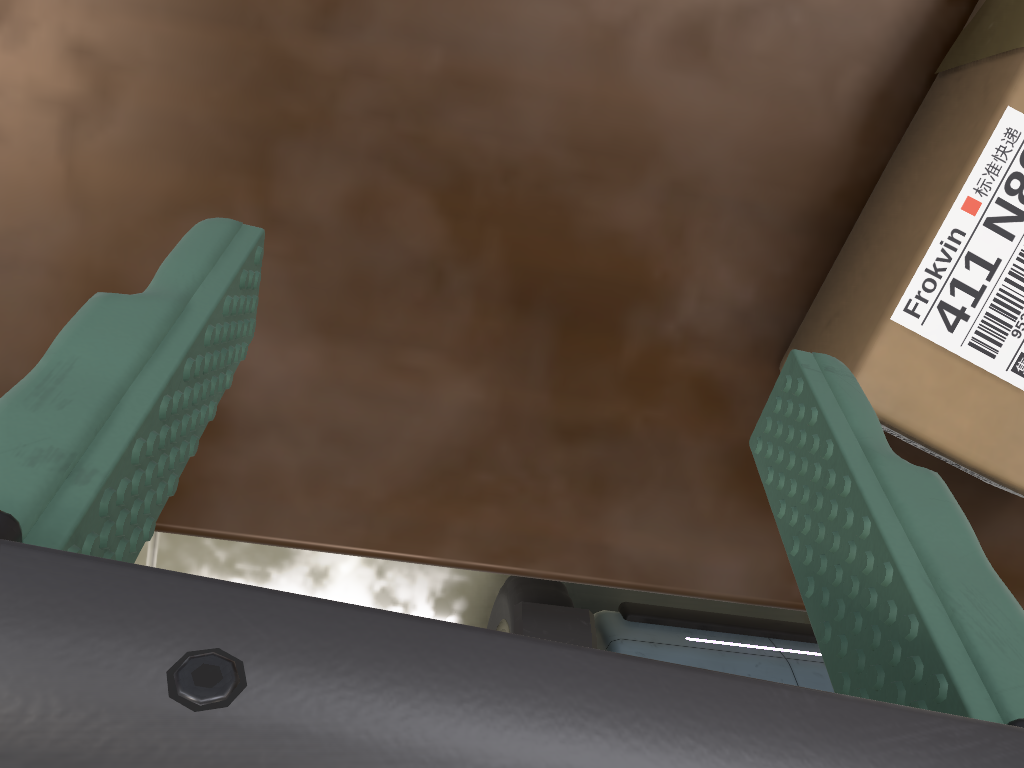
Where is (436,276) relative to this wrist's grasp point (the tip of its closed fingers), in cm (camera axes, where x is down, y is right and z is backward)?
(-2.1, -2.2, -9.2)

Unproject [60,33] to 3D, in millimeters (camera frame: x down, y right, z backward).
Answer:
(-86, -111, -227)

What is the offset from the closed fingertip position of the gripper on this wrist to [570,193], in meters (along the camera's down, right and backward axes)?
(-0.043, 0.014, -0.092)

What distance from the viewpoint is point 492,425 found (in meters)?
0.25

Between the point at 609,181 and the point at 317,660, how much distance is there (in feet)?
0.66

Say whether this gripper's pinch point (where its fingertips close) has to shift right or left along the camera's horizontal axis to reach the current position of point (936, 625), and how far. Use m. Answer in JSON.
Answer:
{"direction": "right", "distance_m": 0.044}

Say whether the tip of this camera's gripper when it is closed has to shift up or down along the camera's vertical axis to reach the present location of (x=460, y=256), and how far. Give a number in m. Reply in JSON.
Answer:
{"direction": "up", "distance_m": 0.027}

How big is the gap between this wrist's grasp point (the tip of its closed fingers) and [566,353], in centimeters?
10.0

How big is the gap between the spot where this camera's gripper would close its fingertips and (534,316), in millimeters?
97

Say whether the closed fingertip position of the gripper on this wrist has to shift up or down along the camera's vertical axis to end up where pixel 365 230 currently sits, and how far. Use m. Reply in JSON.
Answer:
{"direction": "up", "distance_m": 0.033}

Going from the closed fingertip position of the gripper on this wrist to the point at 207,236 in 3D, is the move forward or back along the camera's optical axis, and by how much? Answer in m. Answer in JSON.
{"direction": "back", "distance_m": 0.019}

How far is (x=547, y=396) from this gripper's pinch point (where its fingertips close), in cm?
10.1

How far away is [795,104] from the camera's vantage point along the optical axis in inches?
9.68

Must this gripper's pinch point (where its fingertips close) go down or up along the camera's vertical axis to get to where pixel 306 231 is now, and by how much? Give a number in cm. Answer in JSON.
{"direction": "up", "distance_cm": 3.3}

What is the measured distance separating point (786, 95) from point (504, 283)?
90 mm

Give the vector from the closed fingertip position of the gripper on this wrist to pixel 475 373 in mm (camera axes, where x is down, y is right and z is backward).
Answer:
(4, -12, -97)

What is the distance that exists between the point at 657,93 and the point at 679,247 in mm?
41

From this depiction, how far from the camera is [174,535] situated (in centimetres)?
100.8

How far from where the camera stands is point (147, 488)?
0.10 metres

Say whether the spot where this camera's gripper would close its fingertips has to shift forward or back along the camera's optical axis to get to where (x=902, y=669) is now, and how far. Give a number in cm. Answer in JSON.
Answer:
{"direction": "back", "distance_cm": 5.0}
